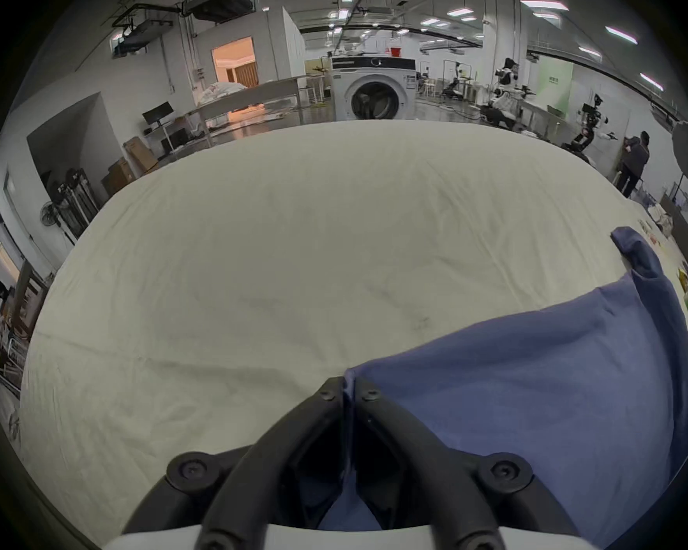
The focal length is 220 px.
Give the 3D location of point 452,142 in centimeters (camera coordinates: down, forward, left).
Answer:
(-28.9, 38.4, -23.0)

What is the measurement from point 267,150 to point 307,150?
101 millimetres

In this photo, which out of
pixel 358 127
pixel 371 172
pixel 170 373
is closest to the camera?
pixel 170 373

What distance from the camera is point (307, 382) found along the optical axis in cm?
12.9

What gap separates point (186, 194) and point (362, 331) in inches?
15.96

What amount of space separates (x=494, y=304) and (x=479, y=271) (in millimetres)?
35

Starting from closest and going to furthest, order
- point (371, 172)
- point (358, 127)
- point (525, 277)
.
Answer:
point (525, 277) < point (371, 172) < point (358, 127)

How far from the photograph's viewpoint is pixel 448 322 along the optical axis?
0.15 metres

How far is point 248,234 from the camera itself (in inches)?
8.89

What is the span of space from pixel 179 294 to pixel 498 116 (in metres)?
4.93

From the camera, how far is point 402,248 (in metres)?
0.19

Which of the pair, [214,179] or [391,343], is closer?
[391,343]

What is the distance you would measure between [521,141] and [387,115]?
3.984 feet

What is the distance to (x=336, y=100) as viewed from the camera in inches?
48.15

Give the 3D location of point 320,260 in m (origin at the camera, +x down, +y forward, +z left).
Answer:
(-0.012, 0.192, 0.020)

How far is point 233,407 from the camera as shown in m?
0.12

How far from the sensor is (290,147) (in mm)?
395

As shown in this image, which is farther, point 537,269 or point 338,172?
point 338,172

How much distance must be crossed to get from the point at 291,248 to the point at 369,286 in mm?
85

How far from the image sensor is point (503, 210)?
227 millimetres

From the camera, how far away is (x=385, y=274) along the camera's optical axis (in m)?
0.18

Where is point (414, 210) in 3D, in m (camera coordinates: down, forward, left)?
(-0.072, 0.229, -0.077)
